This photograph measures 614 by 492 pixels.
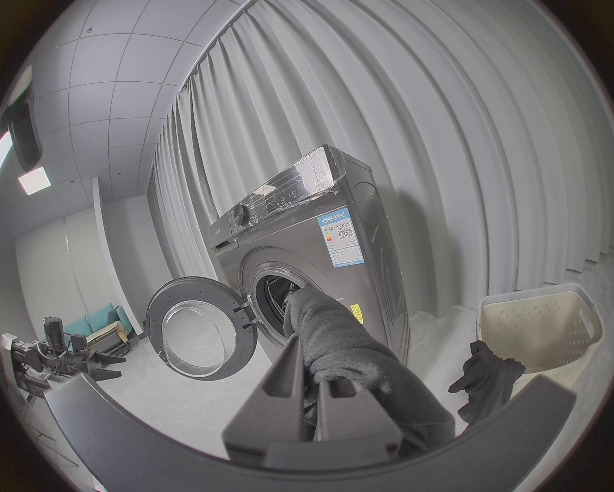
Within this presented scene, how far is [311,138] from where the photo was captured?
2.605 ft

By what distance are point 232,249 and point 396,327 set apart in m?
0.568

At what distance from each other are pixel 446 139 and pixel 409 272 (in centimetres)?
66.9

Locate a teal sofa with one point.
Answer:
(102, 320)

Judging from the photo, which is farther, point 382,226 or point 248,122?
point 248,122

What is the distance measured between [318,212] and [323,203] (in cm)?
2.2

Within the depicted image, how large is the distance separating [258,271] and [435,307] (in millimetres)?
911

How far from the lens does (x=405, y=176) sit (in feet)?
2.158

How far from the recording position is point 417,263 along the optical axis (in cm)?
77.4

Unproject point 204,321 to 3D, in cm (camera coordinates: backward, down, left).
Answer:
(-51.3, 27.8, 37.6)

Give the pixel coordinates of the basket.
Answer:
(543, 327)

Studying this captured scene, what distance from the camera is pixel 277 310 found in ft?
2.134

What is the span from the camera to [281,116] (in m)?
0.894

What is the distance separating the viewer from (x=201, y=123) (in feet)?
3.994

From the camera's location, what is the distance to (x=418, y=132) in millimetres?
601

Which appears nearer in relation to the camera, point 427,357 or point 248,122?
point 427,357

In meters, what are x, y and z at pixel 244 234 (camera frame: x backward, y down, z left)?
(-0.477, -0.032, 0.189)

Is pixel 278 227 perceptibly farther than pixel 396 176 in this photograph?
No

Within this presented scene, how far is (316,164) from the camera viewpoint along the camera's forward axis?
11.71 inches
